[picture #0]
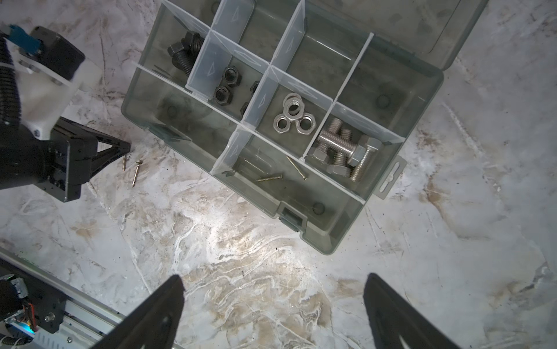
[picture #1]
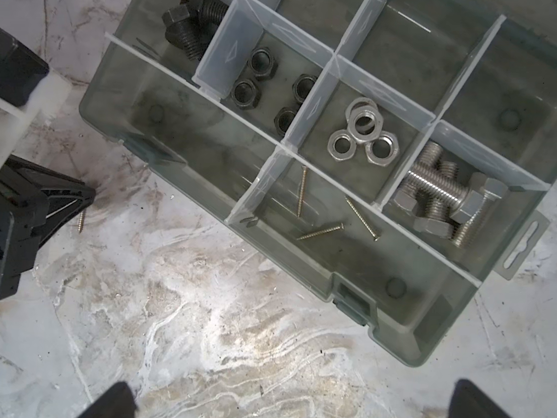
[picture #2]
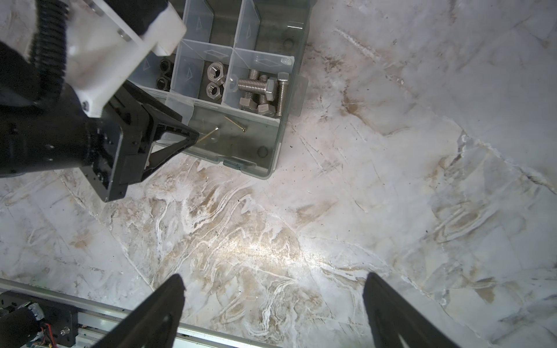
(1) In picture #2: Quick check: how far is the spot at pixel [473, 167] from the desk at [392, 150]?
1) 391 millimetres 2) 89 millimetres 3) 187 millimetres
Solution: 2) 89 millimetres
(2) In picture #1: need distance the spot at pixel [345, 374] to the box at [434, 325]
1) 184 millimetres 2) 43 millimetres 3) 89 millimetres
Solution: 3) 89 millimetres
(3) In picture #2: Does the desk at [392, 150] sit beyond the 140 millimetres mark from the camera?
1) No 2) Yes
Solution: 2) Yes
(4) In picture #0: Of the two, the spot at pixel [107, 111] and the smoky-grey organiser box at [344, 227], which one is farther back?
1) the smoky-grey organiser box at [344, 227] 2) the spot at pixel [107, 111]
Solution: 2) the spot at pixel [107, 111]
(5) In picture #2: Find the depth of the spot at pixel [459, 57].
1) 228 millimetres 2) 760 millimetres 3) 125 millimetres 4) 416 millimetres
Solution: 1) 228 millimetres
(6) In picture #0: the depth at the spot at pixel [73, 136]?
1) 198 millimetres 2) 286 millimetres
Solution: 1) 198 millimetres
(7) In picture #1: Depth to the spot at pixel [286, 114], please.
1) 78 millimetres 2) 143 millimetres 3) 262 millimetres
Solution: 3) 262 millimetres
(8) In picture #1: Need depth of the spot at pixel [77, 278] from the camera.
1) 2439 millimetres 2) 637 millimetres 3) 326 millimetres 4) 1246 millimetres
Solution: 3) 326 millimetres
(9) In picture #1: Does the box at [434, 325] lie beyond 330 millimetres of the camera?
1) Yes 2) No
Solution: 2) No
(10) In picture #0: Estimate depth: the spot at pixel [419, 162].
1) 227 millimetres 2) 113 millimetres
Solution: 1) 227 millimetres
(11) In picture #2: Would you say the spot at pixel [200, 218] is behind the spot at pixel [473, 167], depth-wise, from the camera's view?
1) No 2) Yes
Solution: 2) Yes
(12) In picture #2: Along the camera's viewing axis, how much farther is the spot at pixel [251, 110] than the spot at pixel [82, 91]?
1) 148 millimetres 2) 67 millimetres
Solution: 1) 148 millimetres
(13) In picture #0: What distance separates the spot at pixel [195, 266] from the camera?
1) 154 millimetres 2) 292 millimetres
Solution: 2) 292 millimetres
